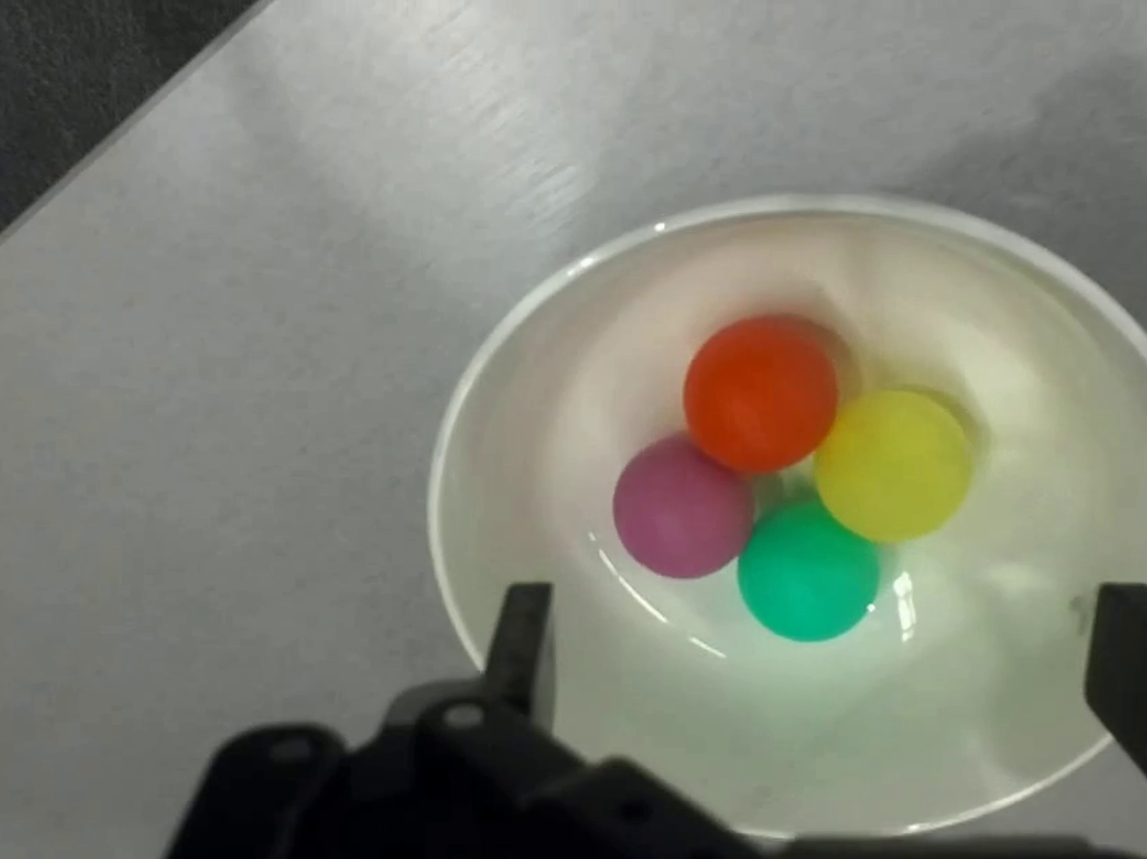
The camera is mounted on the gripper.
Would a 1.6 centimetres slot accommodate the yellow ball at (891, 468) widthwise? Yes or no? No.
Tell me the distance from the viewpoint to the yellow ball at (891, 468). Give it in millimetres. 255
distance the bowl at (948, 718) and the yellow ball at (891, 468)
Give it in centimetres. 7.7
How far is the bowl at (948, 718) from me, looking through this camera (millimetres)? 279
